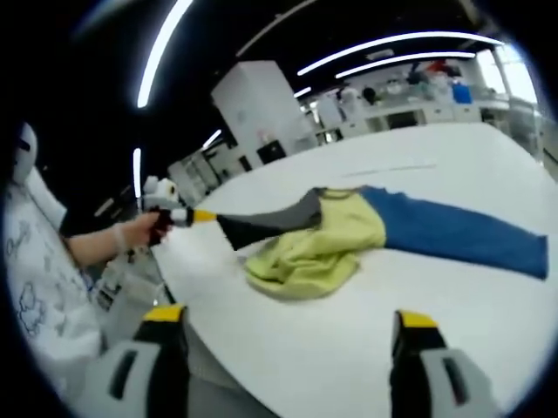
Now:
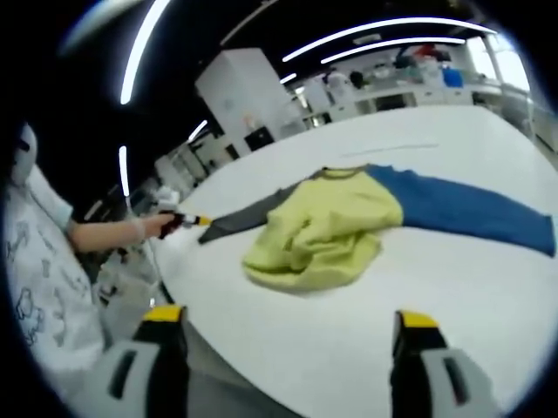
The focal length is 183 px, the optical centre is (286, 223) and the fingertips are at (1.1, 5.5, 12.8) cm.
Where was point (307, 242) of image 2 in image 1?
[292, 258]
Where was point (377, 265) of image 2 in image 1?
[355, 282]
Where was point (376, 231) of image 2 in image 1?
[358, 251]
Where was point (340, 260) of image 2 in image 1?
[319, 276]
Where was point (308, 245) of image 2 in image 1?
[292, 261]
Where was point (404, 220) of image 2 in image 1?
[387, 242]
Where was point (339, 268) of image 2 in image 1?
[317, 283]
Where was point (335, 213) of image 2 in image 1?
[321, 233]
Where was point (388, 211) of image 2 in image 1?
[372, 232]
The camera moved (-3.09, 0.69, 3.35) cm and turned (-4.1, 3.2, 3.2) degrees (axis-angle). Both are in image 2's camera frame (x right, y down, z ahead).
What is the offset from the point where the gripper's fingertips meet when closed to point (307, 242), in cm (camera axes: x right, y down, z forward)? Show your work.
Same point in image 1: (292, 258)
Lens distortion: small
Corrected for the turn = (292, 258) rotated by (4.1, -3.2, -3.2) degrees = (283, 244)
Shift in x = 283 − 307 = -24 px
Pixels from centre = 283 − 286 = -3 px
Depth = (focal length × move right − pixels from centre × move ahead) / shift = (183 × (-3.09) − (-3) × 3.35) / (-24) = (-565.47 − (-10.05)) / (-24) = -555.42 / (-24) = 23.1 cm
Right of the camera = (x − centre x) × depth / focal length = (307 − 286) × 23.1 / 183 = 2.7 cm
Down from the camera = (y − centre y) × depth / focal length = (242 − 223) × 23.1 / 183 = 2.4 cm
From the fingertips = (right, down, depth) − fingertips = (2.7, 2.4, 23.1) − (1.1, 5.5, 12.8) = (1.6, -3.1, 10.3) cm
Between the fingers? no
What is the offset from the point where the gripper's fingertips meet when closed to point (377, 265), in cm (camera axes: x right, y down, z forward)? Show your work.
Same point in image 1: (355, 282)
Lens distortion: too large to triangulate
Depth by eye ≈ 21.0 cm
Right of the camera ≈ 11.5 cm
Down from the camera ≈ 5.3 cm
From the fingertips = (right, down, depth) − fingertips = (11.5, 5.3, 21.0) − (1.1, 5.5, 12.8) = (10.4, -0.2, 8.2) cm
Between the fingers? no
